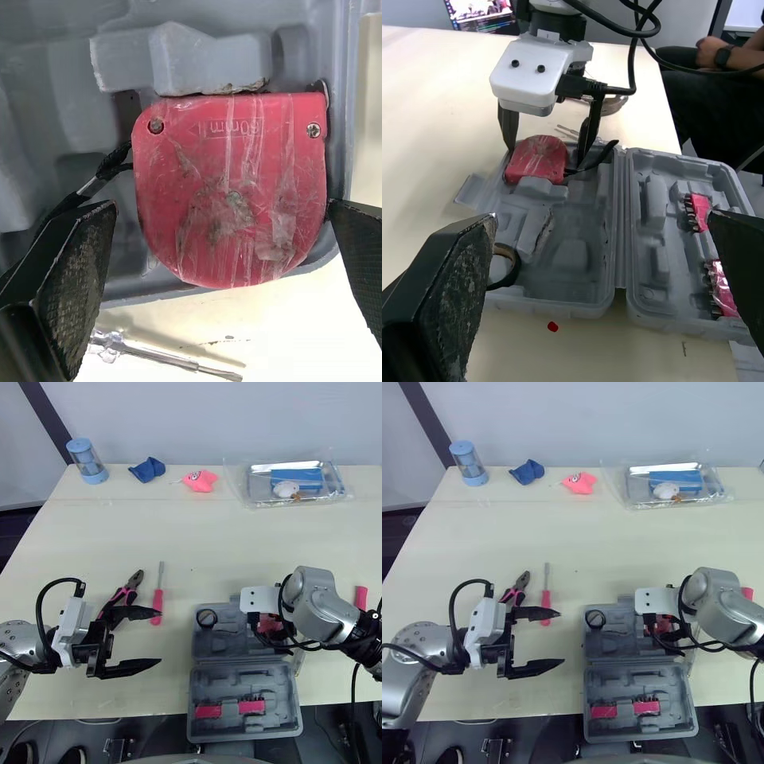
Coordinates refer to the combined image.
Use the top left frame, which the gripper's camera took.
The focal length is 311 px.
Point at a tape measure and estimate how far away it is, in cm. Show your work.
Pixel: (231, 187)
Opposite edges: (228, 95), (234, 286)
Size in the image = √((234 - 228)² + (286 - 95)²) = 191 px
Real size ≈ 5.6 cm
Depth = focal length × real size / size in the image = 311 × 5.6 / 191 = 9.1 cm
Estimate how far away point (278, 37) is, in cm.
8.9
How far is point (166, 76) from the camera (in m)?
0.084
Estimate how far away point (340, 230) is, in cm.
9.1
